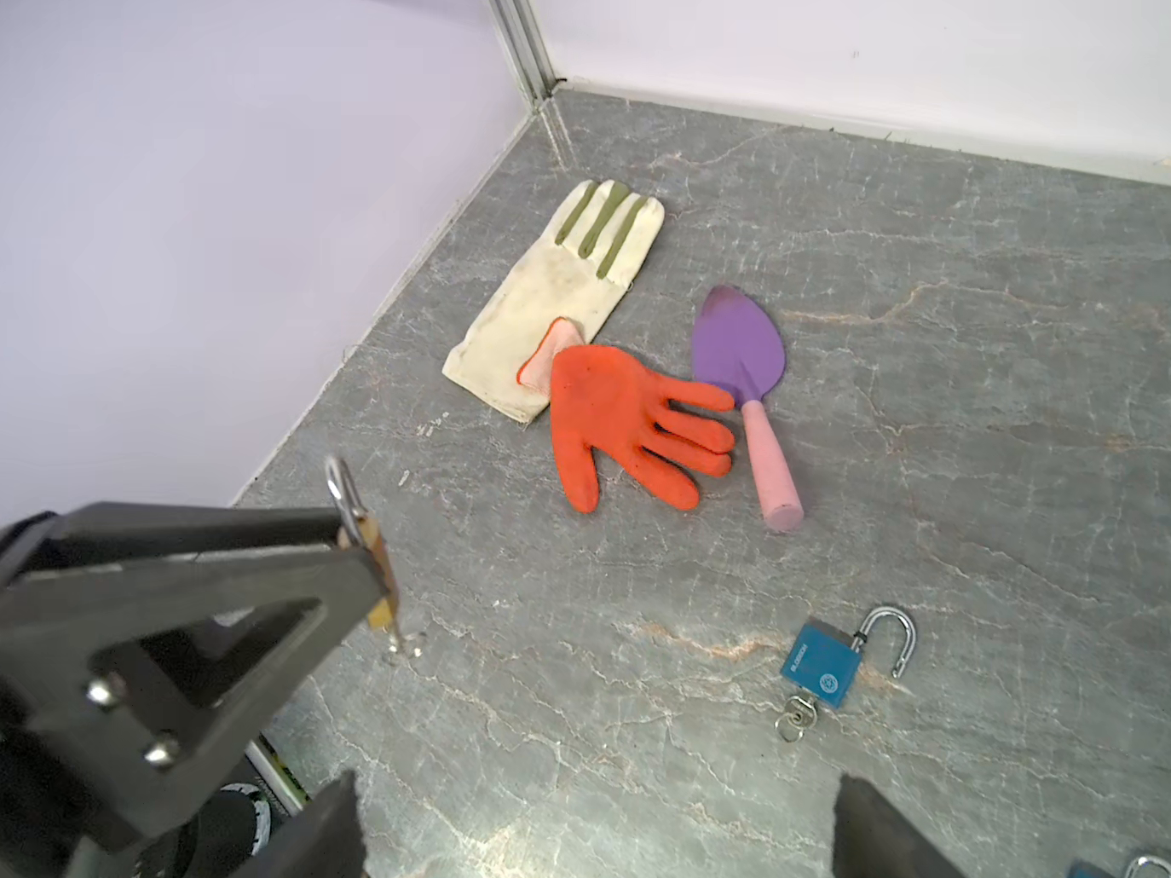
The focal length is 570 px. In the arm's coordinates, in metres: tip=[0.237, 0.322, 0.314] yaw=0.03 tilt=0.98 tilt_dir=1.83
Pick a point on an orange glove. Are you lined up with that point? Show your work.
Orange glove: pixel (623, 418)
Going straight down, the gripper lands at: (746, 800)
Gap right in the image ≈ -0.061 m
Gap up in the image ≈ 0.256 m
Image right, in the arm's axes = (cos(yaw), sin(yaw)) = (cos(0.03), sin(0.03)) = (1.000, 0.030)
Image up, in the arm's axes = (-sin(yaw), cos(yaw)) = (-0.030, 1.000)
Move = gap right × image right + gap up × image up = -0.061 × (1.000, 0.030) + 0.256 × (-0.030, 1.000) = (-0.069, 0.254) m
Target = tip + move = (0.237, 0.322) + (-0.069, 0.254) = (0.168, 0.576) m
Length of the move = √((-0.069)² + 0.254²) = 0.263 m
Lined up (within 0.02 m)? 0.263 ≥ 0.02, so no
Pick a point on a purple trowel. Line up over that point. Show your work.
Purple trowel: pixel (738, 345)
Going straight down, the gripper lands at: (746, 800)
Gap right in the image ≈ 0.034 m
Gap up in the image ≈ 0.310 m
Image right, in the arm's axes = (cos(yaw), sin(yaw)) = (cos(0.03), sin(0.03)) = (1.000, 0.030)
Image up, in the arm's axes = (-sin(yaw), cos(yaw)) = (-0.030, 1.000)
Move = gap right × image right + gap up × image up = 0.034 × (1.000, 0.030) + 0.310 × (-0.030, 1.000) = (0.025, 0.311) m
Target = tip + move = (0.237, 0.322) + (0.025, 0.311) = (0.262, 0.633) m
Length of the move = √(0.025² + 0.311²) = 0.312 m
Lined up before the move (within 0.02 m)? 0.312 ≥ 0.02, so no
